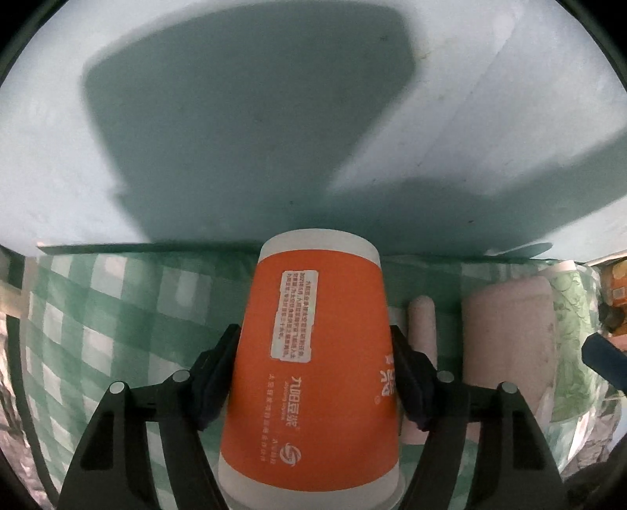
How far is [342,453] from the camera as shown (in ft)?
0.178

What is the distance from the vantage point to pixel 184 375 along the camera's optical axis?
6.8 centimetres

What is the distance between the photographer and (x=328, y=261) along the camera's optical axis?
0.090 meters

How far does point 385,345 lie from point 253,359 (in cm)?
4.9

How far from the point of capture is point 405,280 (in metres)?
0.173

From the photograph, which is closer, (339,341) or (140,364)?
(339,341)

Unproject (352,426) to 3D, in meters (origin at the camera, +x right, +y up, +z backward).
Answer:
(0.013, -0.053, -0.061)

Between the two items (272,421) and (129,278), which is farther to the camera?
(129,278)

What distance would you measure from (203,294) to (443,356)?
193mm

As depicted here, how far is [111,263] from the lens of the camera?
15.2 cm

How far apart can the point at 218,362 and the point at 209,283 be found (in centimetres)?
9.2

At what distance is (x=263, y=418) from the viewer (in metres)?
0.064

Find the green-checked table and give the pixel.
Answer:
(98, 334)

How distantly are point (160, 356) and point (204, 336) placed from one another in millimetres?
43

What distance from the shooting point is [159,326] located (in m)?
0.148

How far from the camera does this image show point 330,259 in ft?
0.295

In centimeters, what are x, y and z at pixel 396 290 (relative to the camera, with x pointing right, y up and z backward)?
(6.3, -2.4, -17.0)
